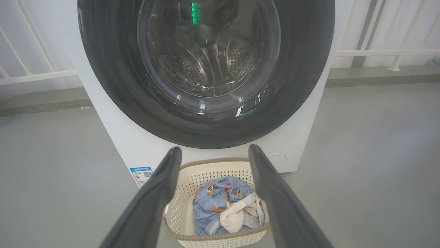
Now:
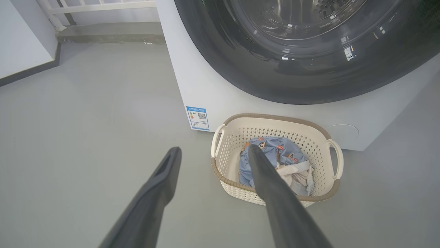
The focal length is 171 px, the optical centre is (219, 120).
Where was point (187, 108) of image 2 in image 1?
[131, 169]
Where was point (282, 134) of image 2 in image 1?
[227, 173]
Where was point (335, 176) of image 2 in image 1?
hidden
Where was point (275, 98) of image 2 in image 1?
[210, 145]
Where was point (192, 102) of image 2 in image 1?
[135, 163]
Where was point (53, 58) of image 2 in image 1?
out of view
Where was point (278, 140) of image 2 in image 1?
[225, 179]
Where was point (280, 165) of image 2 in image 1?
[230, 204]
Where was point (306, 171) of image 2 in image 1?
[254, 202]
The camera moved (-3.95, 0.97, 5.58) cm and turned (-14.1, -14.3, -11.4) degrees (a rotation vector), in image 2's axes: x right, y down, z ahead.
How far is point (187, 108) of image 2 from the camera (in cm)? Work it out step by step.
Match in image 1: (131, 169)
Lens distortion: small
With the camera's turn undone = (131, 169) rotated by (14.1, 14.3, 11.4) degrees = (178, 111)
Shift in x = 178 - 187 = -9 px, too small to triangulate
Depth ~ 53.1 cm
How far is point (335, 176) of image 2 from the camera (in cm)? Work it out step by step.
Match in image 1: hidden, so can't triangulate
Depth ~ 35.0 cm
